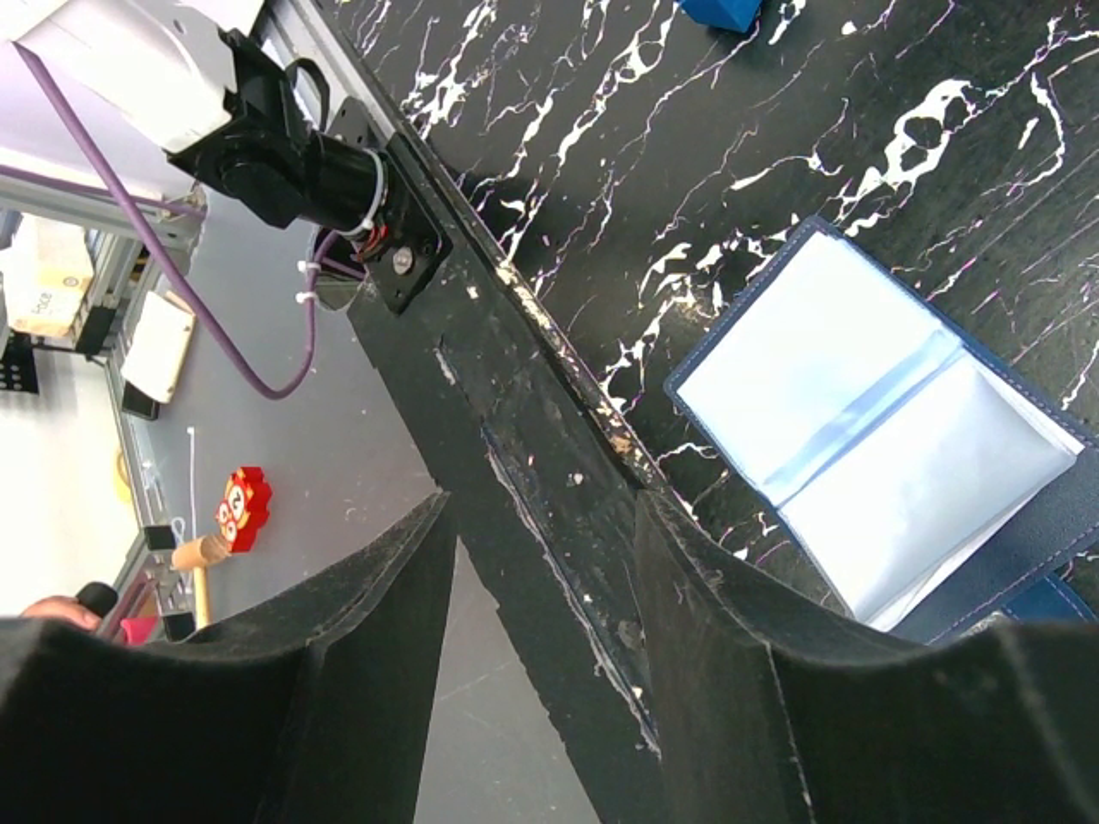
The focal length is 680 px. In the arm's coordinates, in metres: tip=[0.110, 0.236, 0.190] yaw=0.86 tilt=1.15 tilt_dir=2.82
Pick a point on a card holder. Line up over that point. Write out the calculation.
Card holder: at (830, 381)
Going straight down, the gripper lands at: (812, 511)
Offset right in the image ≈ 0.010 m
Offset up in the image ≈ 0.052 m
Image right, in the arm's axes = (cos(yaw), sin(yaw)) = (cos(0.86), sin(0.86)) = (0.652, 0.758)
Image up, in the arm's axes = (-sin(yaw), cos(yaw)) = (-0.758, 0.652)
Move = offset right * image right + offset up * image up = 0.010 * (0.652, 0.758) + 0.052 * (-0.758, 0.652) = (-0.033, 0.041) m
New position = tip + move = (0.110, 0.236) + (-0.033, 0.041) = (0.077, 0.277) m
Distance to move = sqrt((-0.033)^2 + 0.041^2) = 0.053 m
Lined up before the move (within 0.02 m)? 0.053 >= 0.02, so no
